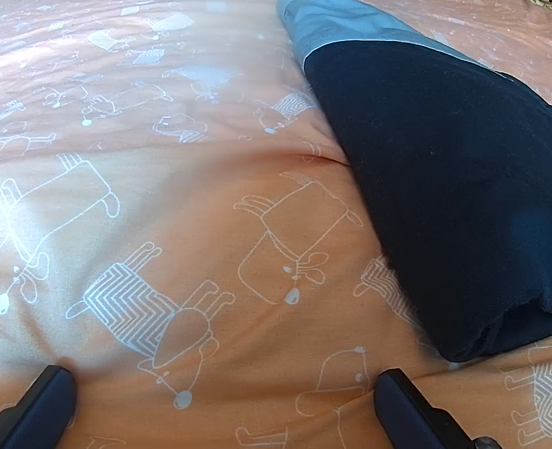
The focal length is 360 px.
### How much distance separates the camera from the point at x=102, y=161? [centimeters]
15.5

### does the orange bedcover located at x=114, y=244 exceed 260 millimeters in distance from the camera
no

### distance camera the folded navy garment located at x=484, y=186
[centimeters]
13.1

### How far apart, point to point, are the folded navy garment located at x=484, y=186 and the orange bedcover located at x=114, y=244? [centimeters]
14.9

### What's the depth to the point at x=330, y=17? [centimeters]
28.8

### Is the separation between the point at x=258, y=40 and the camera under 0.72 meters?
yes

